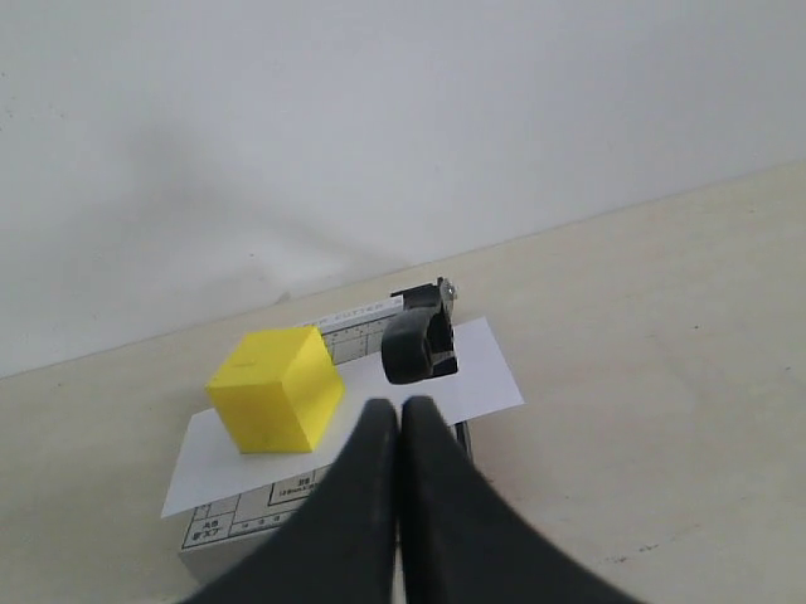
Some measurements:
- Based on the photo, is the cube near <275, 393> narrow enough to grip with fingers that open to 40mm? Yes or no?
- No.
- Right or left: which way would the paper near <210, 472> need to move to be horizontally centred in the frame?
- Right.
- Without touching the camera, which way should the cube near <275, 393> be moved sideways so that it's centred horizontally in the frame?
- Right.
